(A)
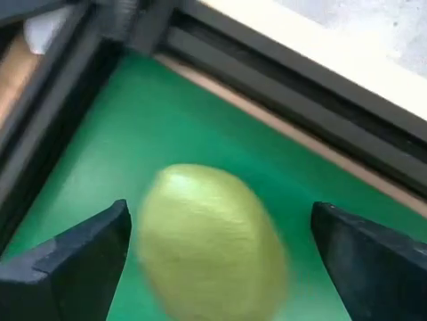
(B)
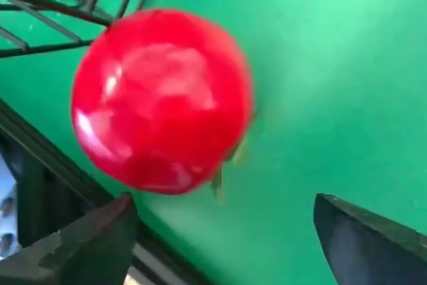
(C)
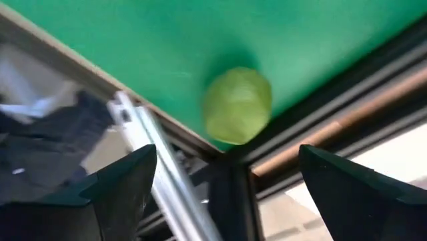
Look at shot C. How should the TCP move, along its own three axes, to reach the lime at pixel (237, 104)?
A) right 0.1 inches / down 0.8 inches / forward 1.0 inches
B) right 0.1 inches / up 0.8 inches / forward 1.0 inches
B
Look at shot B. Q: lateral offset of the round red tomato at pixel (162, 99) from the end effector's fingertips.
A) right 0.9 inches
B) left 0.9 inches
B
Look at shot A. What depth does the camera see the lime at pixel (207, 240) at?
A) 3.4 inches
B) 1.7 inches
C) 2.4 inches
A
